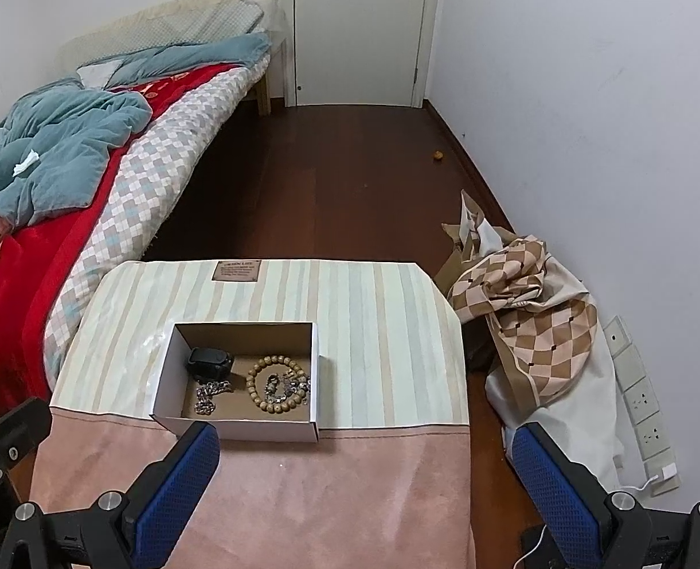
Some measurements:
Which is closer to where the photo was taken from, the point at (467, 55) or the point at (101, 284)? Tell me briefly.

The point at (101, 284).

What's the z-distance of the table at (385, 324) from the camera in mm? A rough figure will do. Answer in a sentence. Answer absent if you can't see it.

Its depth is about 485 mm.

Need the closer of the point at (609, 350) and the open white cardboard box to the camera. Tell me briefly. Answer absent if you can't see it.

The open white cardboard box, I think.

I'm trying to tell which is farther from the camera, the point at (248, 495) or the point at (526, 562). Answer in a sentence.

The point at (526, 562) is the farther one.

